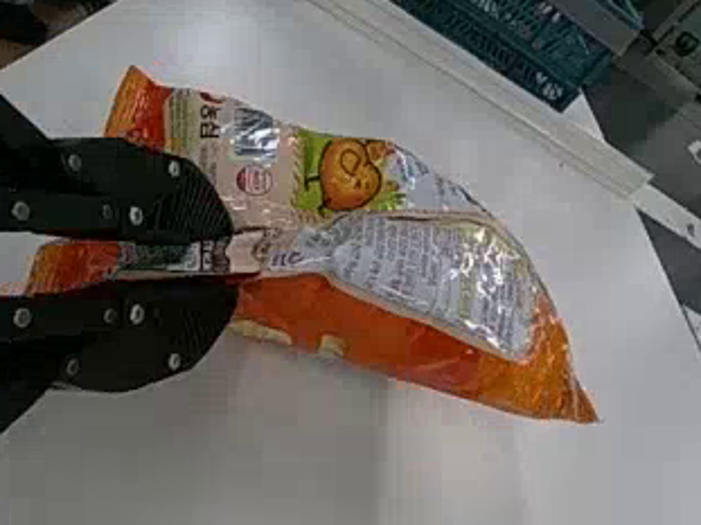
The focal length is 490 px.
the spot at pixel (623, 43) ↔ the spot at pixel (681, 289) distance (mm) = 2574
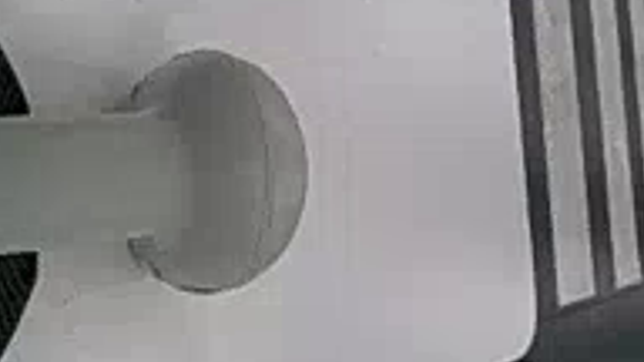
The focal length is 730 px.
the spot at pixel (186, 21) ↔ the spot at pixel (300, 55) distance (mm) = 72
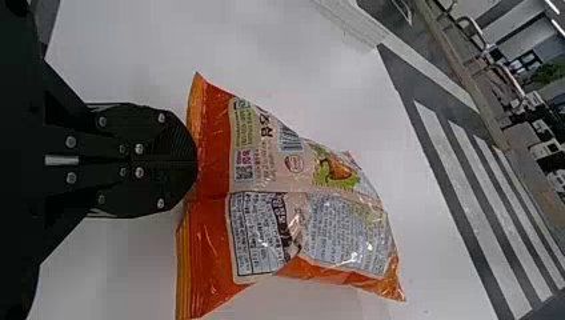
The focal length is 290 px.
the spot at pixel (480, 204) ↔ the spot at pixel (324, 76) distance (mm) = 3395
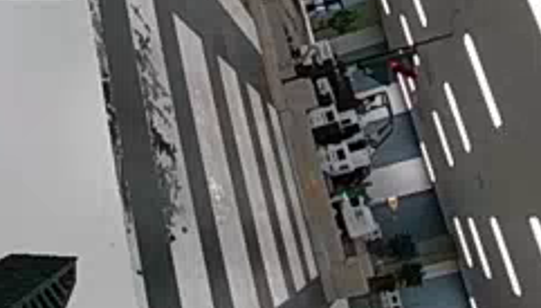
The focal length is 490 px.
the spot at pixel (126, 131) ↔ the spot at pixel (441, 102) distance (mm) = 8403
